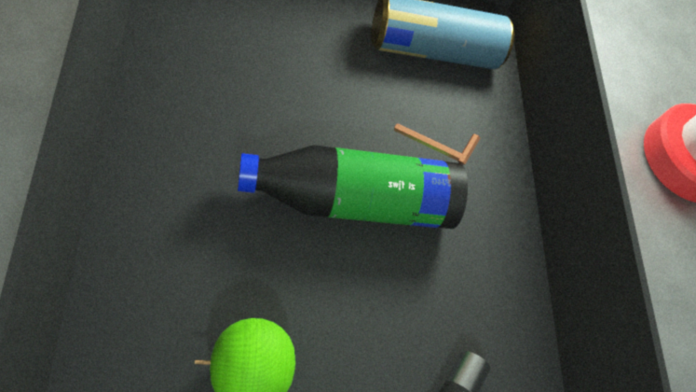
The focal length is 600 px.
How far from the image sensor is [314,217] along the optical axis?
0.510 meters

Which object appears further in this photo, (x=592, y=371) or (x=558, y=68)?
(x=558, y=68)

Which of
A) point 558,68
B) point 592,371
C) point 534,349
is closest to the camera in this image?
point 592,371

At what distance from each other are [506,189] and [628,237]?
14.9 cm

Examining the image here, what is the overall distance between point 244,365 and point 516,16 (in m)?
0.474

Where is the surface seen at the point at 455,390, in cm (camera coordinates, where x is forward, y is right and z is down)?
(44.7, 8.0, 14.5)

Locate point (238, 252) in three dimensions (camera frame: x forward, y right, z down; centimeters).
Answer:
(48.2, -8.6, 4.5)

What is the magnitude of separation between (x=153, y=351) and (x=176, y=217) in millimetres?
105

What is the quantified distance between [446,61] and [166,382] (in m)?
0.388

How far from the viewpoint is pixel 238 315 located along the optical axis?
46.1cm

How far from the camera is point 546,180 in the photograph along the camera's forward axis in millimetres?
555

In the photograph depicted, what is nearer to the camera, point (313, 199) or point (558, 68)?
point (313, 199)

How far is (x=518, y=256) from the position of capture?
21.17 inches

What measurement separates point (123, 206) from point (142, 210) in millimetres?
14

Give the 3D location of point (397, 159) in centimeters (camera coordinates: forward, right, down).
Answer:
(49.0, 4.0, -3.0)

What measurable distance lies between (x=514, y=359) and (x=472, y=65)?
291 mm

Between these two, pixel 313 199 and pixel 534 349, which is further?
pixel 534 349

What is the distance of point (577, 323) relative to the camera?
484mm

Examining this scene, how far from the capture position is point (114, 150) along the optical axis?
49.6 cm

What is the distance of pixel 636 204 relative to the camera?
23.53 inches

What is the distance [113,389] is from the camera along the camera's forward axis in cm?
42.1

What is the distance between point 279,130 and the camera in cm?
53.9

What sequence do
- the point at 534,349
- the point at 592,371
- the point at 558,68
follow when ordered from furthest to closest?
the point at 558,68 → the point at 534,349 → the point at 592,371
